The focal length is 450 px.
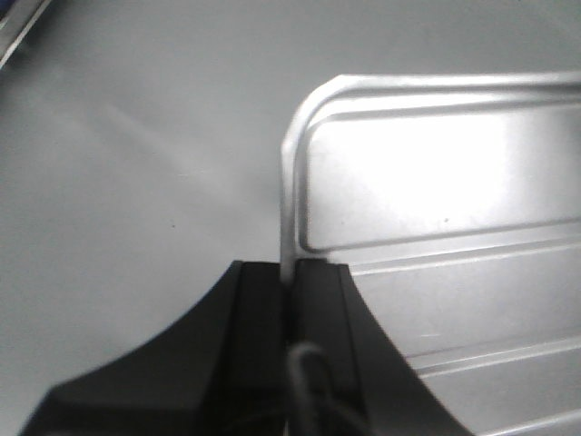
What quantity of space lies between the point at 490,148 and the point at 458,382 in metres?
0.087

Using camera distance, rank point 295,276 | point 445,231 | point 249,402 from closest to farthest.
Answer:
point 249,402
point 295,276
point 445,231

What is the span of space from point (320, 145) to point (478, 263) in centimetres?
7.8

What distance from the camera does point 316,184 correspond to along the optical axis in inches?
5.34

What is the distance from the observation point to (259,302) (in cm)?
9.9

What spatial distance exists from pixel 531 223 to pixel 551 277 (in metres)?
0.028

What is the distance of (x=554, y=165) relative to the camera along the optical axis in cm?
14.8

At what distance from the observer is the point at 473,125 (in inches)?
5.73

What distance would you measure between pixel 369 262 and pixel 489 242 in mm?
46

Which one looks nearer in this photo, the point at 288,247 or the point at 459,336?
the point at 288,247

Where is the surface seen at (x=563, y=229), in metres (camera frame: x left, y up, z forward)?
(-0.099, -0.011, 0.158)

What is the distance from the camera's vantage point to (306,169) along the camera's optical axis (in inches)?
5.23

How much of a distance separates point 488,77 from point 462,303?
8.1 cm

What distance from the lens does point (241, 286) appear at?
0.341 feet

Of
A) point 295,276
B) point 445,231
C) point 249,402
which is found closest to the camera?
point 249,402

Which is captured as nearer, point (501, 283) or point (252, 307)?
point (252, 307)

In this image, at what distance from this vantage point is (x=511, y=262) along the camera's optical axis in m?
0.165

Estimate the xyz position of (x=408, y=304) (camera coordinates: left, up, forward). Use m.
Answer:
(-0.046, -0.038, 0.161)

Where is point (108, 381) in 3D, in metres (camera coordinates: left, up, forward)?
(0.024, -0.026, 0.063)

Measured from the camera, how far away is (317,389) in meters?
0.069

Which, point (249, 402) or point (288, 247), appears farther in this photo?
point (288, 247)

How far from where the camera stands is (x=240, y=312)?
0.094 meters
